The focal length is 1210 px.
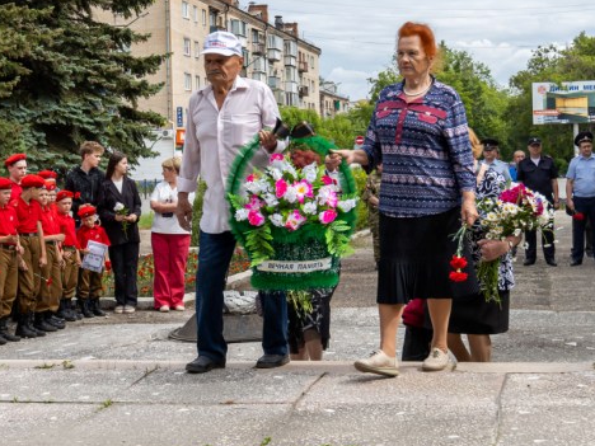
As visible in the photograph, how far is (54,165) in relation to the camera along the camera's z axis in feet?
97.6

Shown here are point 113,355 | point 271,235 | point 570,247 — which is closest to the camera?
point 271,235

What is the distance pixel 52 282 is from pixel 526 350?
5.32 metres

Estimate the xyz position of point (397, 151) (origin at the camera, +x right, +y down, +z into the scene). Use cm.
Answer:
(55, -40, 667)

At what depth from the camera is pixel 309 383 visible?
668 centimetres

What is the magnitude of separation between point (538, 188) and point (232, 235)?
12.9m

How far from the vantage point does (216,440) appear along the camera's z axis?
218 inches

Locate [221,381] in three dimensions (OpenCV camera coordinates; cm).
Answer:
(-42, 89, 685)

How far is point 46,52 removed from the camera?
95.0ft

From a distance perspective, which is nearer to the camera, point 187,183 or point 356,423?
point 356,423

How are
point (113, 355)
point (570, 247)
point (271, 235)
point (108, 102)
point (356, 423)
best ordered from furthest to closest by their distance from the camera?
point (108, 102), point (570, 247), point (113, 355), point (271, 235), point (356, 423)

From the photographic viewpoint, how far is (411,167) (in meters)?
6.64

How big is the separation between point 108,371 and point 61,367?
35 cm

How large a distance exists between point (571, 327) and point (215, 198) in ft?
18.2

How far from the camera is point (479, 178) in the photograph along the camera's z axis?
7271mm

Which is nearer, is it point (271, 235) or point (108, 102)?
point (271, 235)

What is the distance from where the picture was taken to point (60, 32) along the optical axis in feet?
96.4

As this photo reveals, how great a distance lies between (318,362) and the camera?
7.39m

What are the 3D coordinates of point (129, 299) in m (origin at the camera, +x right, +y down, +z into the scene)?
(-2.04, 0.92, 14.81)

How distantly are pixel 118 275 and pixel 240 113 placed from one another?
790 cm

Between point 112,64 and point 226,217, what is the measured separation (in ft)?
79.4

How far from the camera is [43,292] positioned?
1283cm

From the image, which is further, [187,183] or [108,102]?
[108,102]
